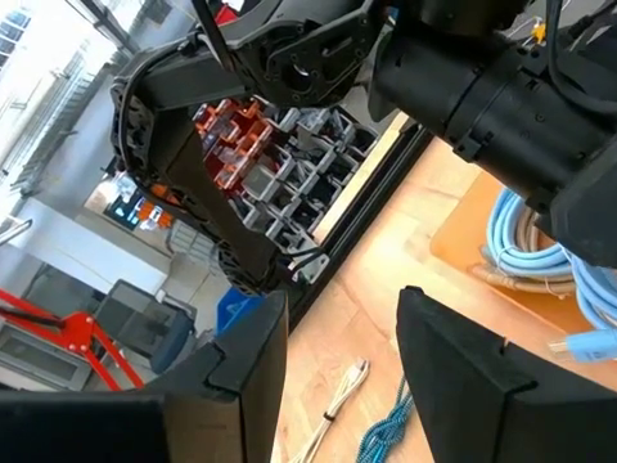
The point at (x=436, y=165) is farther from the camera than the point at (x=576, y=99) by 16.9 in.
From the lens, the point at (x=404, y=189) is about 25.3 in away.
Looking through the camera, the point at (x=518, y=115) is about 7.4 in away.
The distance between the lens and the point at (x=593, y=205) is 4.9 in.
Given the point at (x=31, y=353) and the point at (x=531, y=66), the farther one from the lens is the point at (x=31, y=353).
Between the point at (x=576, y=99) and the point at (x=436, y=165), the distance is 17.2 in.
